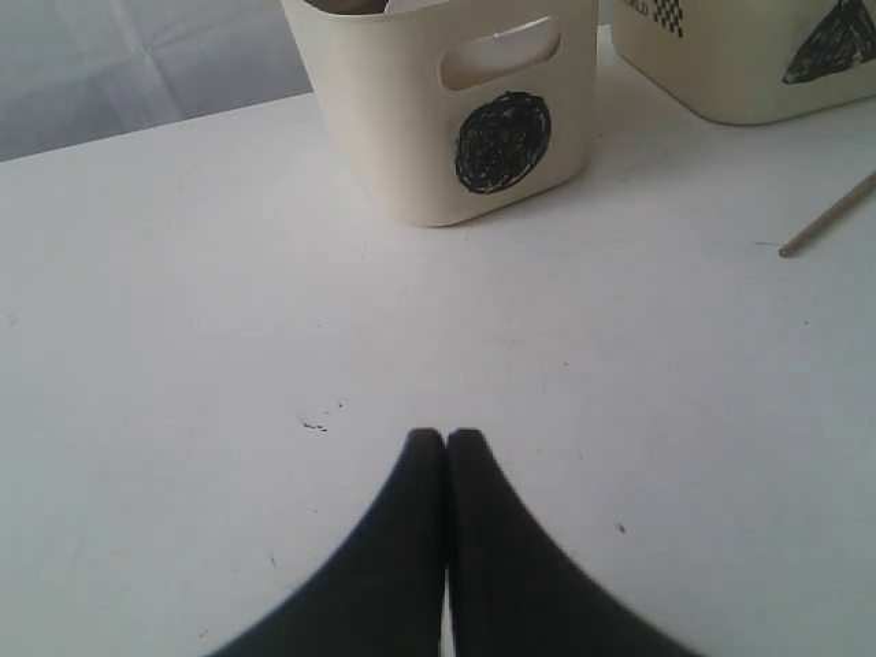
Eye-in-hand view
1. To pick up the black scribbled circle at (x=503, y=140), how wide is it across, in m? Leave out the unit.
0.069
2. Let me know the depth of the chopstick at (x=865, y=188). (Unit: m) Leave out the unit.
0.421
3. Give me the range from the camera to the circle bin at (x=452, y=136). (Unit: m) Leave out the unit.
0.414
4. what is distance between the chopstick at (x=865, y=188) and the black scribbled circle at (x=503, y=140)
(Unit: m) Leave out the unit.
0.226
